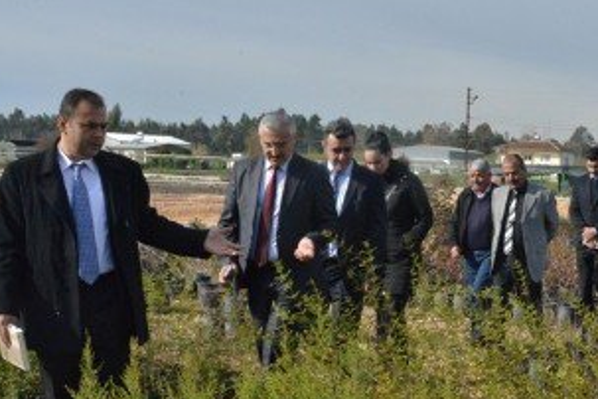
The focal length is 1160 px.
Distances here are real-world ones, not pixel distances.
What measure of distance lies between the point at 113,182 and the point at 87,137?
0.75 feet

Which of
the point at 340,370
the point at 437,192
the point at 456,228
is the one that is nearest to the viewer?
the point at 340,370

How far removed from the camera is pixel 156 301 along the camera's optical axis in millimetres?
5919

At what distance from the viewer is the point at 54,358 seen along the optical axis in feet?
13.8

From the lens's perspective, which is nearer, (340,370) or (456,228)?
(340,370)

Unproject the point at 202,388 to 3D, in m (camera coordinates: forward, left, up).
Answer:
(4.51, 0.38, -0.73)

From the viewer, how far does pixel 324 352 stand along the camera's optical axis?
12.1 feet

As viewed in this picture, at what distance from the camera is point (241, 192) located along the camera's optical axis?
213 inches

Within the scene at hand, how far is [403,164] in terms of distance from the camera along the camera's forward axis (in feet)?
24.6

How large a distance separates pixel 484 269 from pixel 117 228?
380cm

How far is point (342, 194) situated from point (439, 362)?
210cm

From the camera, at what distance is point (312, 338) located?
428cm

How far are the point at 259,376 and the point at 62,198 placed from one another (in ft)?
3.06

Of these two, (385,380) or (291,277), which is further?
(291,277)

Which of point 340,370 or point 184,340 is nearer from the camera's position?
point 340,370

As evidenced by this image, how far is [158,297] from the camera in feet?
19.5

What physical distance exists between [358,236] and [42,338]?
224cm

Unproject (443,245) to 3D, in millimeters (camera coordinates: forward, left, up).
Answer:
(12618, -1579, -506)

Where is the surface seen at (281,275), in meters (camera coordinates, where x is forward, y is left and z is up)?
(4.73, 0.07, -0.31)

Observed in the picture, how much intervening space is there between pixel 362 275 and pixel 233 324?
0.87 metres

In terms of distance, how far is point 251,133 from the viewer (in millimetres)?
6429

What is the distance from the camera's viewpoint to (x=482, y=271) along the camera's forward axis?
24.8 ft

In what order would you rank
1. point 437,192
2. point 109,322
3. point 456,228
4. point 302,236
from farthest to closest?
point 437,192
point 456,228
point 302,236
point 109,322
